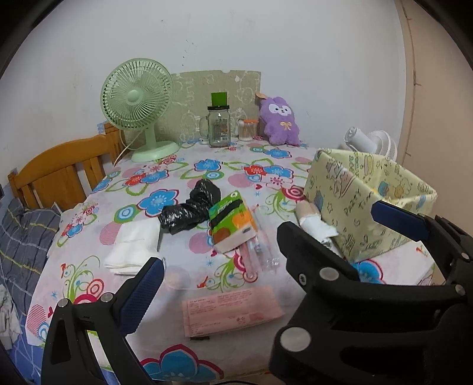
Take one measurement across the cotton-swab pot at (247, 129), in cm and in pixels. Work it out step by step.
Actual size ≈ 6.9 cm
Edges: (238, 130), (257, 130)
Apparent size = 257 − 238 = 19 px
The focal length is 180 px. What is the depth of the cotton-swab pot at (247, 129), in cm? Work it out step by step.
Distance from the camera = focal length × actual size ÷ apparent size = 180 × 6.9 ÷ 19 = 65.4 cm
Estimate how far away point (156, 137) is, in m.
0.64
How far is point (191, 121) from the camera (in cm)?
63.6
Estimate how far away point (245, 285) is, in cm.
18.3
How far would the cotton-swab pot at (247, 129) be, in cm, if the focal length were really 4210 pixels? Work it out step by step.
Distance from the camera = focal length × actual size ÷ apparent size = 4210 × 6.9 ÷ 19 = 1528.9 cm
